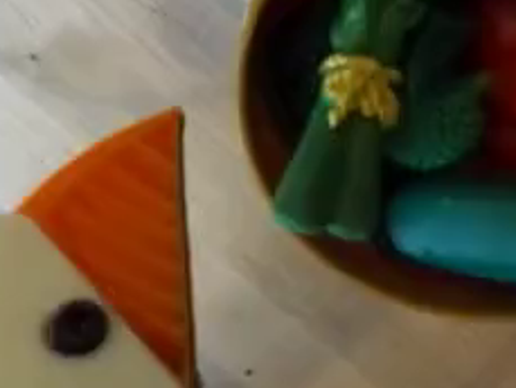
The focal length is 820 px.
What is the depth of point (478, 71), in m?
0.257
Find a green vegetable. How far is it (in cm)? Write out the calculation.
Position in the image: (487, 228)
Endpoints: (499, 280), (513, 182)
Size in the image = sqrt((513 - 499)**2 + (280 - 182)**2) = 99 px
Real size ~ 2.9 cm
Depth = focal length * real size / size in the image = 820 * 2.9 / 99 = 24.0 cm
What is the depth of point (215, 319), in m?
0.365
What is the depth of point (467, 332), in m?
0.346
